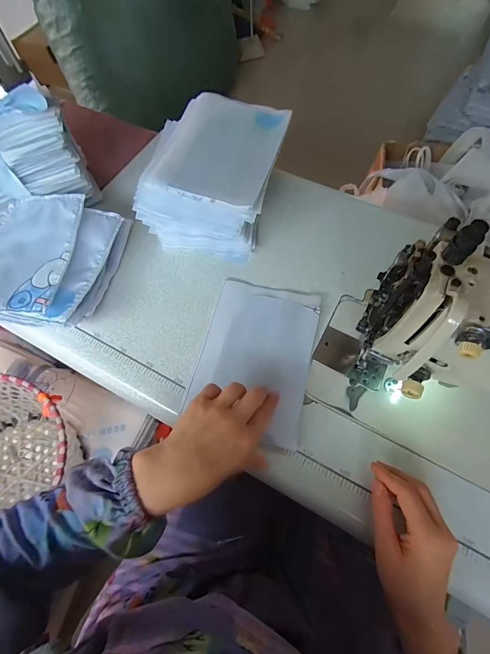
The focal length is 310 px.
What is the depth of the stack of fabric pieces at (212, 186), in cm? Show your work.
Opposite edges: (228, 99), (186, 251)
Real span: about 26.7 cm
Apparent span = sqrt((228 - 186)^2 + (251 - 99)^2) = 158 px
Depth = focal length * real span / apparent span = 310 * 26.7 / 158 = 52.4 cm
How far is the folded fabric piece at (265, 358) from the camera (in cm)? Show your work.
Opposite edges: (298, 291), (269, 445)
Real span: about 22.9 cm
Apparent span = sqrt((298 - 269)^2 + (445 - 291)^2) = 157 px
Depth = focal length * real span / apparent span = 310 * 22.9 / 157 = 45.2 cm
